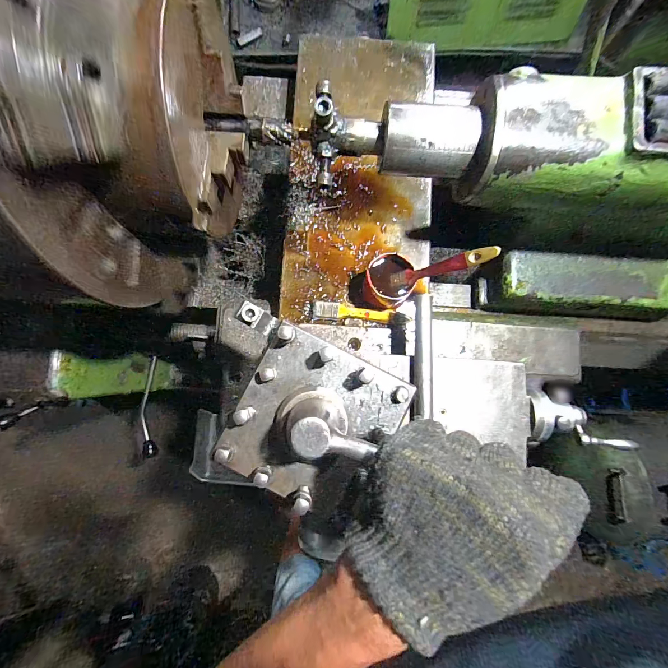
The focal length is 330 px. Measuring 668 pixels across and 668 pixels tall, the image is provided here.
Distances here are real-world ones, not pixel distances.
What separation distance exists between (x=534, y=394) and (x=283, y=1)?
57.76 inches

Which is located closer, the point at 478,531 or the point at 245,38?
the point at 478,531

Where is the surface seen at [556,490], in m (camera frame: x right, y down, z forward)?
(0.122, 0.086, 0.181)

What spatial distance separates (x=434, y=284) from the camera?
0.574 meters

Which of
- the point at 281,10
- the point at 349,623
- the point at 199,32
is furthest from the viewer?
the point at 281,10

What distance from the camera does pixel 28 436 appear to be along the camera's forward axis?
1185 mm

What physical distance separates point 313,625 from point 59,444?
4.746ft

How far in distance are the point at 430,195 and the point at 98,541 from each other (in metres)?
1.584

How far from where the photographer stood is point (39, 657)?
1.040m

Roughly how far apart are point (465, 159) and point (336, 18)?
4.138 ft

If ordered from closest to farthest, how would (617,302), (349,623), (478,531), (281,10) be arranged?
1. (478,531)
2. (349,623)
3. (617,302)
4. (281,10)

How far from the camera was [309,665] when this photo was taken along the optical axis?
0.198m

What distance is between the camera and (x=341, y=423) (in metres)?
0.278

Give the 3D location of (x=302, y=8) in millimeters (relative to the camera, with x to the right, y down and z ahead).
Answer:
(-108, -1131, 1142)

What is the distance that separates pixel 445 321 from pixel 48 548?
157.7 centimetres

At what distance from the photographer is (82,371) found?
589 mm

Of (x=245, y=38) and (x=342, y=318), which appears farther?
(x=245, y=38)

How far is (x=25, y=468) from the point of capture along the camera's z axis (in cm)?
119.3

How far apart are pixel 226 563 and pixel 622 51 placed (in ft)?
7.370

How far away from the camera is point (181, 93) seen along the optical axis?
0.276m

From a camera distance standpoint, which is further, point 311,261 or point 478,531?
point 311,261

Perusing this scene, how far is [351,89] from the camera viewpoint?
0.502m

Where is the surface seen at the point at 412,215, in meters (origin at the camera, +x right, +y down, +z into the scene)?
(0.116, -0.174, 0.483)
